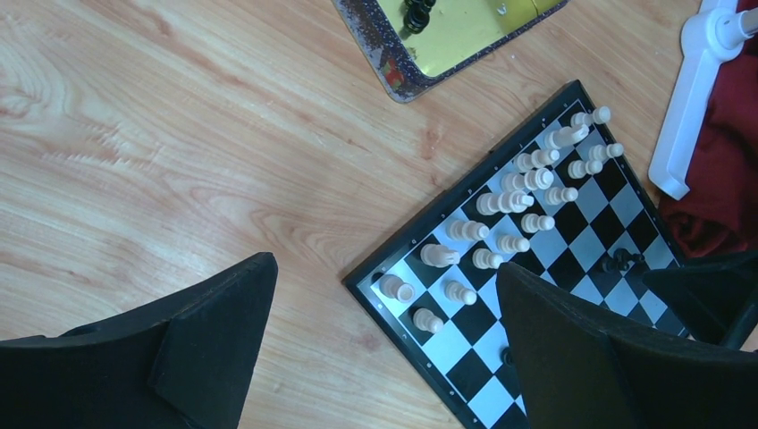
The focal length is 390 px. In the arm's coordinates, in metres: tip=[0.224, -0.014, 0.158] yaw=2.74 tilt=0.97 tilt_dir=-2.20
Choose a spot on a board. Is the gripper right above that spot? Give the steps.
Board: pixel (609, 222)
Where the gripper would land: (324, 253)
Error right in the picture ≈ 0.263 m
Error up in the picture ≈ 0.031 m
Picture right, in the arm's axes = (cos(yaw), sin(yaw)) = (cos(2.74), sin(2.74)) = (-0.920, 0.391)
Picture up, in the arm's axes = (-sin(yaw), cos(yaw)) = (-0.391, -0.920)
Move = error right × picture right + error up × picture up = 0.263 × (-0.920, 0.391) + 0.031 × (-0.391, -0.920) = (-0.254, 0.074) m
Goal = tip + move = (0.224, -0.014) + (-0.254, 0.074) = (-0.030, 0.060) m
Distance to move = √((-0.254)² + 0.074²) = 0.265 m
Lined up (within 0.02 m)? 0.265 ≥ 0.02, so no
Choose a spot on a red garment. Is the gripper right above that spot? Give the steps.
Red garment: pixel (711, 219)
Where the gripper would land: (324, 253)
Error right in the picture ≈ 0.352 m
Error up in the picture ≈ 0.035 m
Picture right, in the arm's axes = (cos(yaw), sin(yaw)) = (cos(2.74), sin(2.74)) = (-0.920, 0.391)
Picture up, in the arm's axes = (-sin(yaw), cos(yaw)) = (-0.391, -0.920)
Move = error right × picture right + error up × picture up = 0.352 × (-0.920, 0.391) + 0.035 × (-0.391, -0.920) = (-0.338, 0.105) m
Goal = tip + move = (0.224, -0.014) + (-0.338, 0.105) = (-0.114, 0.091) m
Distance to move = √((-0.338)² + 0.105²) = 0.354 m
Lined up (within 0.02 m)? 0.354 ≥ 0.02, so no
